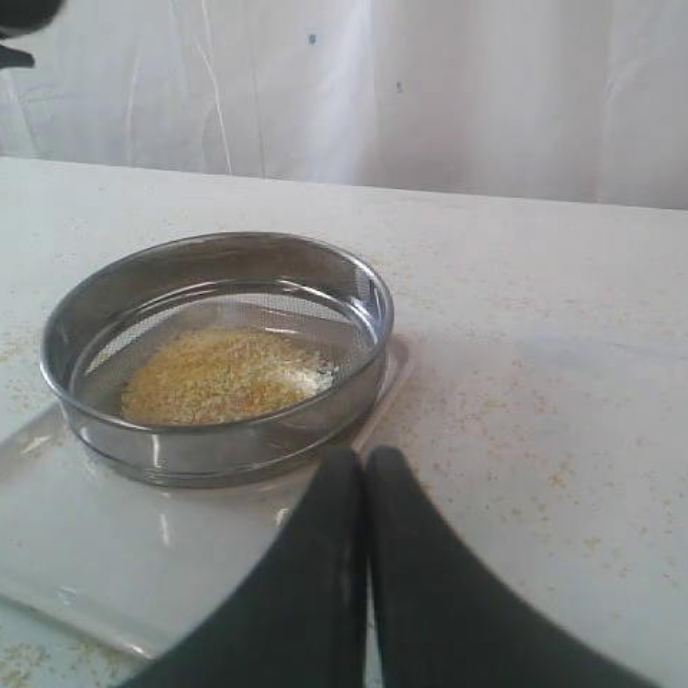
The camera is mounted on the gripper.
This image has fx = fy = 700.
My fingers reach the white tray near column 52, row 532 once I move 14.6 cm left, 15.0 cm down and 19.3 cm forward.
